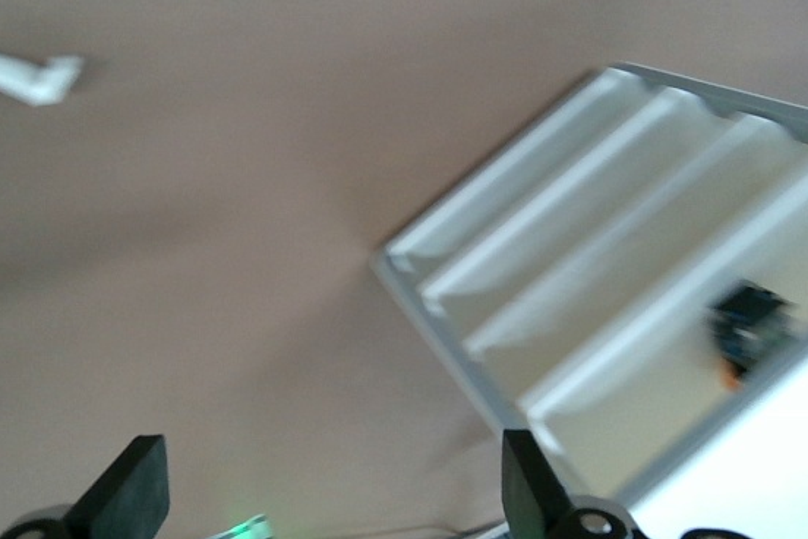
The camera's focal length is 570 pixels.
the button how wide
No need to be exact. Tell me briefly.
Just about 43 millimetres.
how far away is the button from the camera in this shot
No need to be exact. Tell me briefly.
Approximately 309 millimetres.
